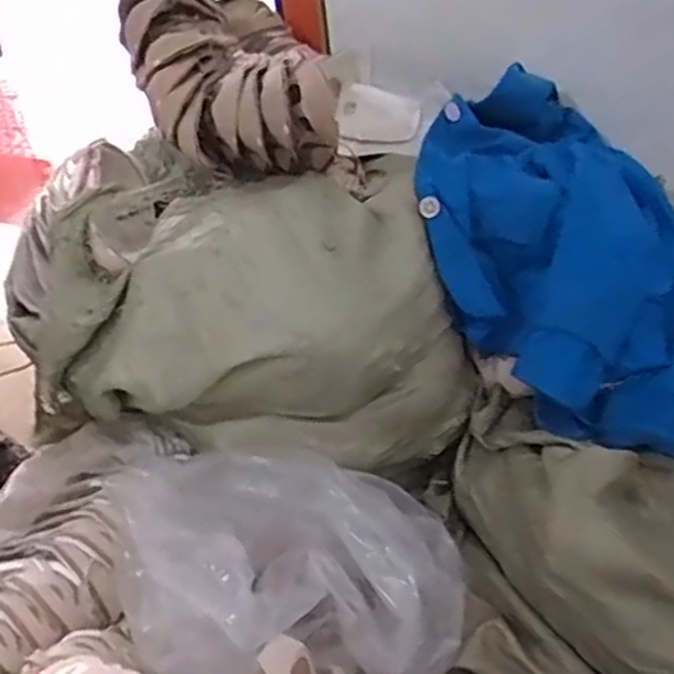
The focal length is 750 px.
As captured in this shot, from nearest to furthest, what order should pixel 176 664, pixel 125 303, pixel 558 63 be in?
pixel 176 664 → pixel 125 303 → pixel 558 63

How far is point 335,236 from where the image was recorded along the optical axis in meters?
0.927

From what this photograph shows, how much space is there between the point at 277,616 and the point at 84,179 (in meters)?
0.647

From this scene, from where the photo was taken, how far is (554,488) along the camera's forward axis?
0.875 m

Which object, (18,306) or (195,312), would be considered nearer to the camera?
(195,312)

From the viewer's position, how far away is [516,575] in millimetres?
997

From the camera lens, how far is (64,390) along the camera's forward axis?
1.156m

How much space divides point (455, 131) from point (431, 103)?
0.608ft

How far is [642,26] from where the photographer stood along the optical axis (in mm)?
905

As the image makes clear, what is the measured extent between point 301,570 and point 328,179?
1.712 ft

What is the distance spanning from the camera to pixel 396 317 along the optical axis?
3.055 ft

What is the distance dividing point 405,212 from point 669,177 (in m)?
0.608

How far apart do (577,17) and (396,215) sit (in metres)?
0.366

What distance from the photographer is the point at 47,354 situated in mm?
1095

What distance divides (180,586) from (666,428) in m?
0.678

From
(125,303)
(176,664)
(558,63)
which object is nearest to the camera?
(176,664)

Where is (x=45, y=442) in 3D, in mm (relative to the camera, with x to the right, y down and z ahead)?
(-494, 179, 1275)

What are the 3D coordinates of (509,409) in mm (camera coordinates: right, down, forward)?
(257, 109, 1118)

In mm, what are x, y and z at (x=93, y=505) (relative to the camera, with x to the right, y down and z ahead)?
(-341, 236, 1055)

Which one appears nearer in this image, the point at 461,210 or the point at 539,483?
the point at 539,483

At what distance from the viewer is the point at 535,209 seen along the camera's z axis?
105.9cm

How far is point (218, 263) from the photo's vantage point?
886 millimetres
